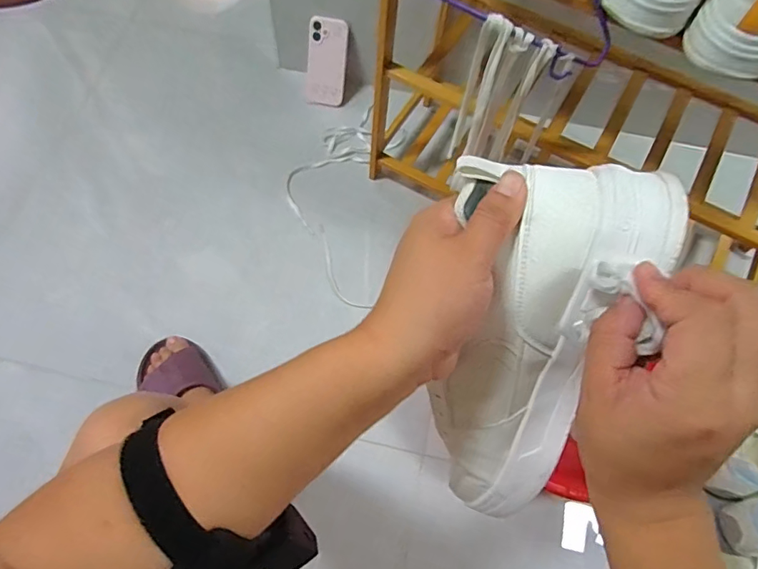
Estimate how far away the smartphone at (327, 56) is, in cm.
96.6
